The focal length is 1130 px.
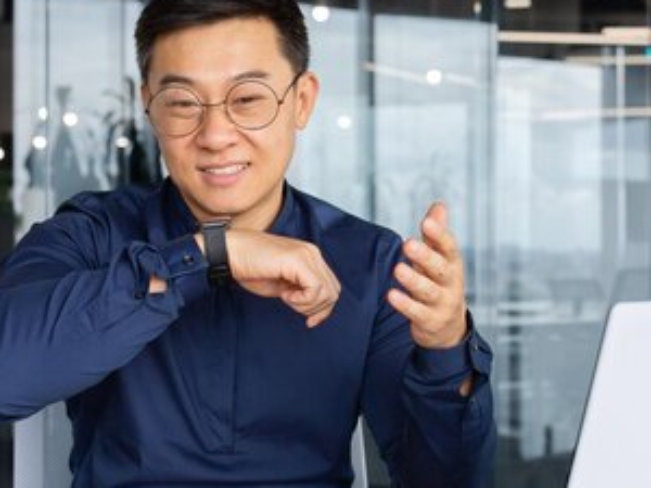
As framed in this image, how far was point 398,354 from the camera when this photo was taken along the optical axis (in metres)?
1.75

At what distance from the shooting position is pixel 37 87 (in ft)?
12.9

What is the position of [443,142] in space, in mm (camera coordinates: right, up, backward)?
(477, 411, -4544)

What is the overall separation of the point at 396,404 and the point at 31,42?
2662 mm

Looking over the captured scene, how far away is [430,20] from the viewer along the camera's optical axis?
4545 mm

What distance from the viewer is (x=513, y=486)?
15.1 ft

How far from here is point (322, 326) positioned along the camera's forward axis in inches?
68.6

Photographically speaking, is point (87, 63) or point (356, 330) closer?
point (356, 330)

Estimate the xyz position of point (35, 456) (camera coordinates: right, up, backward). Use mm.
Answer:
(-419, -308, -1680)

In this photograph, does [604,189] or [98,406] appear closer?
[98,406]

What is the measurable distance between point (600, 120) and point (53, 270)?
350 cm

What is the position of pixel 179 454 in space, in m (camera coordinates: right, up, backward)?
(-0.21, -0.30, -1.66)

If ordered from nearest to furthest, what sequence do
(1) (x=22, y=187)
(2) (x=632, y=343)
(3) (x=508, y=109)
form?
(2) (x=632, y=343) < (1) (x=22, y=187) < (3) (x=508, y=109)

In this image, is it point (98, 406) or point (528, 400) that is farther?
point (528, 400)

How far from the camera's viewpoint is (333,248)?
1.86m

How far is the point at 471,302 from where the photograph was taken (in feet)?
14.9

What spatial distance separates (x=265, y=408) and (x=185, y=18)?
0.60 meters

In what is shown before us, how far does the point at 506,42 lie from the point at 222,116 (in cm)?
308

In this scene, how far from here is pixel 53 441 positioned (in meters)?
1.71

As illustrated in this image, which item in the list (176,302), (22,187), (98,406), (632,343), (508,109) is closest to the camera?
(632,343)

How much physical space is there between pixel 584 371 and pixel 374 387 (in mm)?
3103

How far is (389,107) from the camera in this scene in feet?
14.8

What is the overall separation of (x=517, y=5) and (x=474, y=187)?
0.77 m
